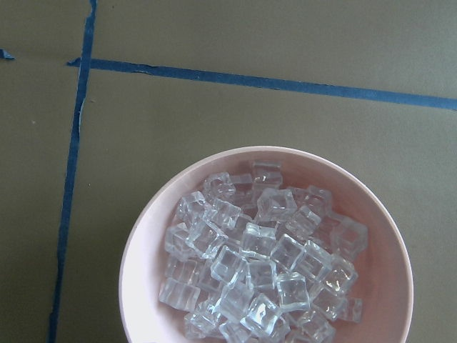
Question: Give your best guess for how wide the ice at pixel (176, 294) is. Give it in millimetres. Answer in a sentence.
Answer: The ice at pixel (176, 294) is approximately 21 mm in width.

